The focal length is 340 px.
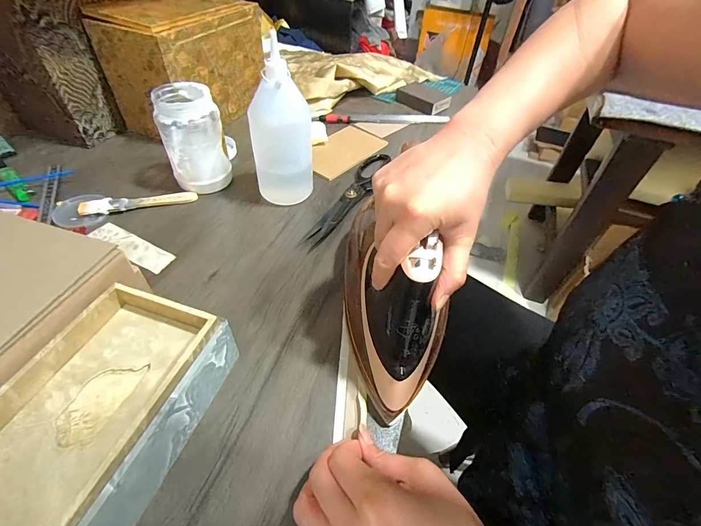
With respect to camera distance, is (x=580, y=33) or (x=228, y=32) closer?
(x=580, y=33)

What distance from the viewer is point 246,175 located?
0.532 metres

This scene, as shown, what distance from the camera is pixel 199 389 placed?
0.269 metres

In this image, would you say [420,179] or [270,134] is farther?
[270,134]

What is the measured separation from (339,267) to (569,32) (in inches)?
12.01

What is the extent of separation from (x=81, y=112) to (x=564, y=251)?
1273 mm

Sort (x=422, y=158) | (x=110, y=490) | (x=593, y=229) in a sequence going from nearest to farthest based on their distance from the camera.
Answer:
(x=110, y=490) < (x=422, y=158) < (x=593, y=229)

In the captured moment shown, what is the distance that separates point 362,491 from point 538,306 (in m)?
1.343

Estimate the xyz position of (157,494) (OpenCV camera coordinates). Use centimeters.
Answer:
(-13.9, 16.6, 24.7)

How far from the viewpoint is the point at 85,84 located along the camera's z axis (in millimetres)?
507

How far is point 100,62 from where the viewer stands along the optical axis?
1.680 feet

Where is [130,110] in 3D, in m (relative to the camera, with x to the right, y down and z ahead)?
(-0.348, -0.241, 0.545)

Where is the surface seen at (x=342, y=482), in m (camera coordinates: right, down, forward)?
(-0.005, 0.134, 0.210)

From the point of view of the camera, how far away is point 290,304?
0.371 metres

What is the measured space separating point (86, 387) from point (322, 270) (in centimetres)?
23.5

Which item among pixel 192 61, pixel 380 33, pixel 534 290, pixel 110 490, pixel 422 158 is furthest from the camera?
pixel 380 33

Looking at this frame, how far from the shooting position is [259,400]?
29.8 cm

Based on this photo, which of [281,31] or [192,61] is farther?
[281,31]

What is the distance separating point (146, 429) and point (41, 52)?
51.6cm

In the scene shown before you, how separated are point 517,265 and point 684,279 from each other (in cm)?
132.0

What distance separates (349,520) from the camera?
193 millimetres

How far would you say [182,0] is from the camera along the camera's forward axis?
0.543 m

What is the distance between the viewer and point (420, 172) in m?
0.256
